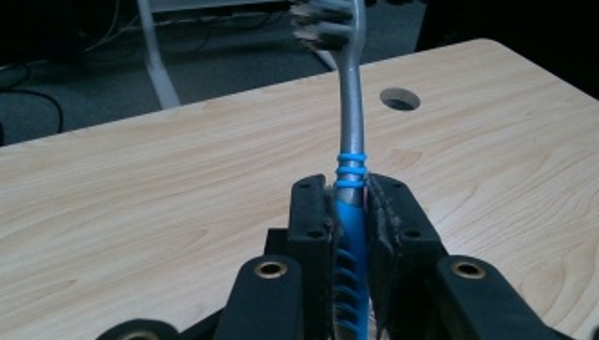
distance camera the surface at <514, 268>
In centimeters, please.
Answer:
Around 31.2 centimeters
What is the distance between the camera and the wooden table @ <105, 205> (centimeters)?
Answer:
Around 33.0 centimeters
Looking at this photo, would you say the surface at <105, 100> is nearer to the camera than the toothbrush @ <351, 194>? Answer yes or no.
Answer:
No
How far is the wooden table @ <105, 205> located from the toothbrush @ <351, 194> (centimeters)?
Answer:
Around 29.2 centimeters
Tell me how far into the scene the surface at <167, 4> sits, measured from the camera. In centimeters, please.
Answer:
Around 150.7 centimeters
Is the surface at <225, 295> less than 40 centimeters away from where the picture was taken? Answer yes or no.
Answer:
Yes
